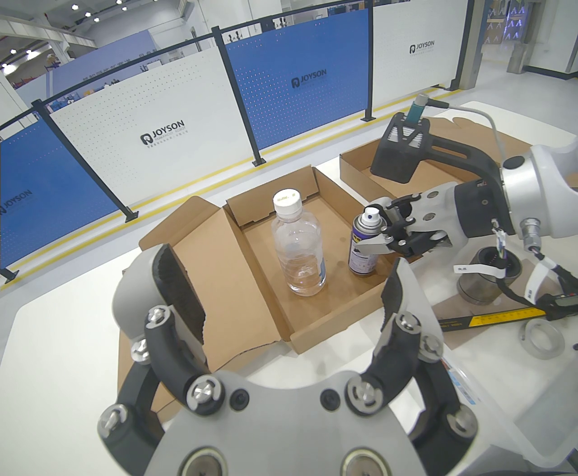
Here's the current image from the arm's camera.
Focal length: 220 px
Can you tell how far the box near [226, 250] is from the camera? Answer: 37.4 cm
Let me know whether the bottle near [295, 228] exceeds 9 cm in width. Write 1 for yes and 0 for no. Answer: 0
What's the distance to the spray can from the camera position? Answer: 27.8 cm
